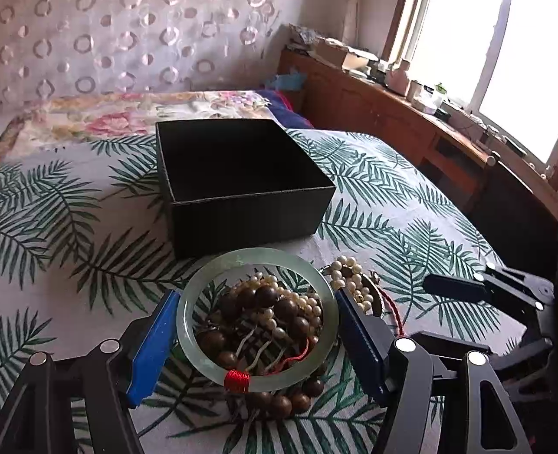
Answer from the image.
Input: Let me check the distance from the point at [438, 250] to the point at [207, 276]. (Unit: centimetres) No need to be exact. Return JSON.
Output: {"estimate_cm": 28}
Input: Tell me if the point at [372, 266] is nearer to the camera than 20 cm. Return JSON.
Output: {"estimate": false}
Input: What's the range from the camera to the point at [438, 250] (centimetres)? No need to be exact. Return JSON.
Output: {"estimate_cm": 29}
